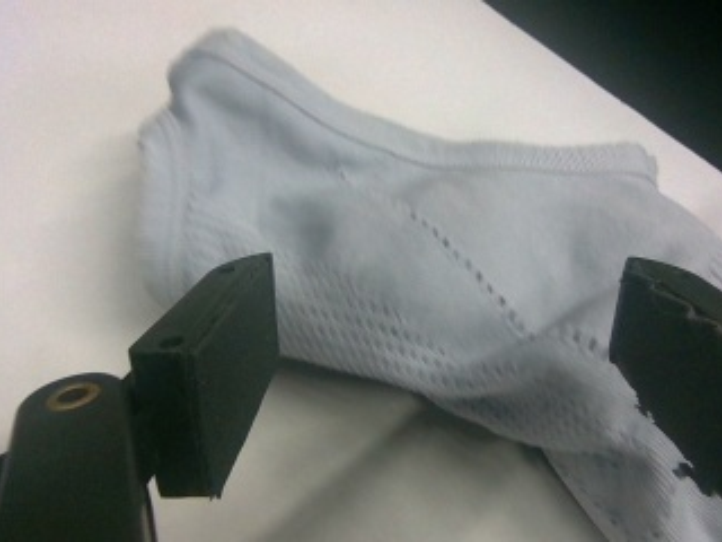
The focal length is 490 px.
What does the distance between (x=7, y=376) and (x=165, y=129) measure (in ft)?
0.27

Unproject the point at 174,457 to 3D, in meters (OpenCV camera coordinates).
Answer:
(-0.026, 0.027, 0.072)

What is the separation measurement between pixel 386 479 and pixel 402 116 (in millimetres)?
205

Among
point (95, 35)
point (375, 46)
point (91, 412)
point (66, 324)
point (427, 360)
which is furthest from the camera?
point (375, 46)

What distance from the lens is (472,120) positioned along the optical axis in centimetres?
30.5

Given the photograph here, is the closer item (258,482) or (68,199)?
(258,482)

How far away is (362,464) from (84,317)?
98mm

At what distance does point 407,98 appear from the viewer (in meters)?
0.30

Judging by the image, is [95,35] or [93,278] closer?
[93,278]

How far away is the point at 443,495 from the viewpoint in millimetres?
153

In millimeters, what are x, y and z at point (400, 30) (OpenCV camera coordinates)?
(30, -177, 359)

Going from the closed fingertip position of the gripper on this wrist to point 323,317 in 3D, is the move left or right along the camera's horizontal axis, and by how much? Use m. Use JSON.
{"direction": "left", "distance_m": 0.029}

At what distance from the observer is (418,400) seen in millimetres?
172

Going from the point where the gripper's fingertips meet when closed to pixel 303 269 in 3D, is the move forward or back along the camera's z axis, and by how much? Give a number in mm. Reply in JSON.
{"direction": "forward", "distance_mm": 24}

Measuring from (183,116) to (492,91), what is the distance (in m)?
0.25

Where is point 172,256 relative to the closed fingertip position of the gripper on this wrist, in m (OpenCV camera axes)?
(-0.069, -0.012, 0.023)

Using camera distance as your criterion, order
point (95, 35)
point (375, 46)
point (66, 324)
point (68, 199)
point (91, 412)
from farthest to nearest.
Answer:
point (375, 46) → point (95, 35) → point (68, 199) → point (66, 324) → point (91, 412)

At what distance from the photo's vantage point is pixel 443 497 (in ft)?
0.50

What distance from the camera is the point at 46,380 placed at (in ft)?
0.48

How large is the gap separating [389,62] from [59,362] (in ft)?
0.86

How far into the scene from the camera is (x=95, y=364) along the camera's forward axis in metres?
0.15

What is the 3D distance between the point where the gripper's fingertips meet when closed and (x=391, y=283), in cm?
2.1

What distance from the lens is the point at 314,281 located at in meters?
0.13

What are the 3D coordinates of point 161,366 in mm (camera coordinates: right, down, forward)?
(-27, 13, 69)

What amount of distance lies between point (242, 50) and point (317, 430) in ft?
0.42

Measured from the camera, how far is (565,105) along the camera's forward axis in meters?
0.36

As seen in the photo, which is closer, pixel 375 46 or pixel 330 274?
pixel 330 274
